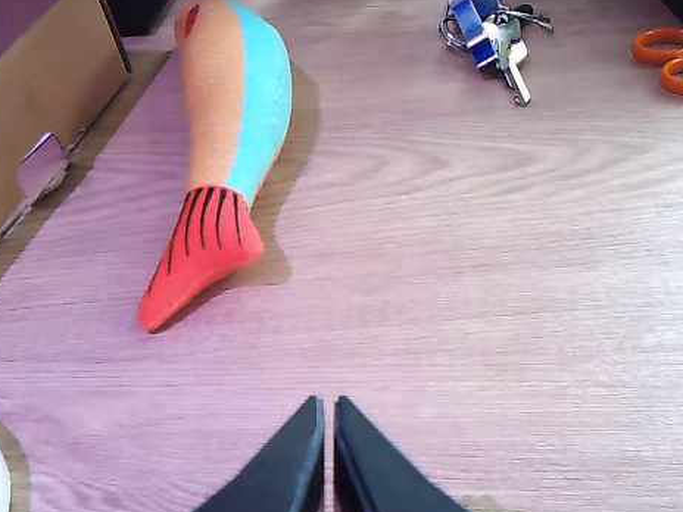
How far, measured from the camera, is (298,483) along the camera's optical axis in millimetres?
94

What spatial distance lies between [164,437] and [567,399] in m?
0.138

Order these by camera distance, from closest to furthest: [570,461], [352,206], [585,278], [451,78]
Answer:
[570,461], [585,278], [352,206], [451,78]

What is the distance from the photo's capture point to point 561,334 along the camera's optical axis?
24.3 centimetres

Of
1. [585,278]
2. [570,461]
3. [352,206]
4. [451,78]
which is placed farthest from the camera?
[451,78]

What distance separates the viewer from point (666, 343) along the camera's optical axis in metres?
0.236

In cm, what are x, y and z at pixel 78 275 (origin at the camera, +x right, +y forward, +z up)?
(-11.5, 29.0, -0.9)

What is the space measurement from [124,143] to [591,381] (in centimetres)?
25.6

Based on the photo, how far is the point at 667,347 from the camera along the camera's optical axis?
235mm

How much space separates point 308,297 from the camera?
0.877 feet

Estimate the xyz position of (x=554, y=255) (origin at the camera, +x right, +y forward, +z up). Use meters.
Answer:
(0.084, 0.268, 0.000)

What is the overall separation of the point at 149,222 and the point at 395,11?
209 millimetres

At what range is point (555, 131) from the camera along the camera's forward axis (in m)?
0.319

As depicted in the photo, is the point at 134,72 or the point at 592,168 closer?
the point at 592,168

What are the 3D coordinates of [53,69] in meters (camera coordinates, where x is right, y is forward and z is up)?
(-0.149, 0.345, 0.096)

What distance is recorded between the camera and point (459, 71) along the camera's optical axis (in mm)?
361

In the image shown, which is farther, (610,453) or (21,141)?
(21,141)

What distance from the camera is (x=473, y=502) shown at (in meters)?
0.205

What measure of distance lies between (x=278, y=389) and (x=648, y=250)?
151 mm

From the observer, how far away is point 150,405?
24.1cm

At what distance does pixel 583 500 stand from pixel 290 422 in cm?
12.7

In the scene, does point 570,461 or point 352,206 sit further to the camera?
point 352,206
